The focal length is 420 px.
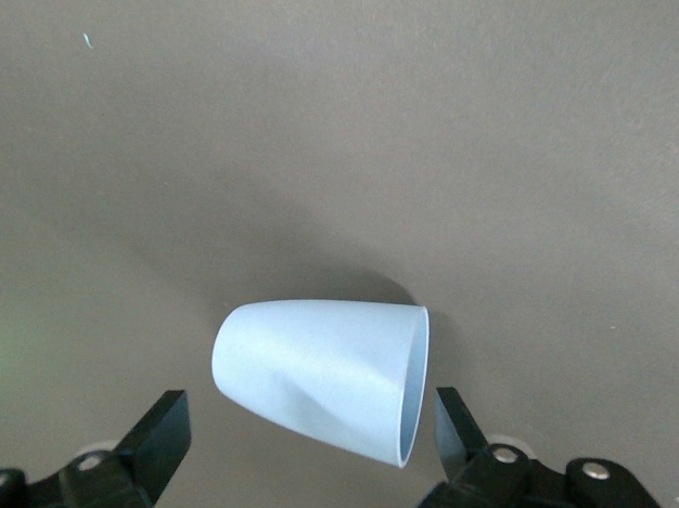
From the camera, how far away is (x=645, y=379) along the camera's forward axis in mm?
219

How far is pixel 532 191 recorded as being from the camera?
0.208 metres

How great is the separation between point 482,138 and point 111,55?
21.8 centimetres

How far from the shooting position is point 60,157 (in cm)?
27.9

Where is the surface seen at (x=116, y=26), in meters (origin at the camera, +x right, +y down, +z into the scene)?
(-0.129, -0.132, 0.242)

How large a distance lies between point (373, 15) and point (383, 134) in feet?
0.186

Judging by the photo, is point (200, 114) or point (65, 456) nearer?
point (200, 114)

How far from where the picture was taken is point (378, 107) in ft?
0.710

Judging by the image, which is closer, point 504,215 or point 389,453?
point 389,453

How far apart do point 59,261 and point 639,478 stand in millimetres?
401

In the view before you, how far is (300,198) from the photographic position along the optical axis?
24.2 centimetres

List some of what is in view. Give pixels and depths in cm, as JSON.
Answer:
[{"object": "light-blue cup", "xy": [320, 376], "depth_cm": 18.0}]

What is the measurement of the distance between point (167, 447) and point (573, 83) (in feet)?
0.724

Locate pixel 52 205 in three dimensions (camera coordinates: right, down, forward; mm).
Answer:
(-201, -34, 293)

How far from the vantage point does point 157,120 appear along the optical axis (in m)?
0.252

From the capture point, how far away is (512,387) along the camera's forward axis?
24.0 centimetres

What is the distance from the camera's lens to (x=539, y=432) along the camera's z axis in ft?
0.799

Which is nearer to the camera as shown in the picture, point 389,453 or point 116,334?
point 389,453
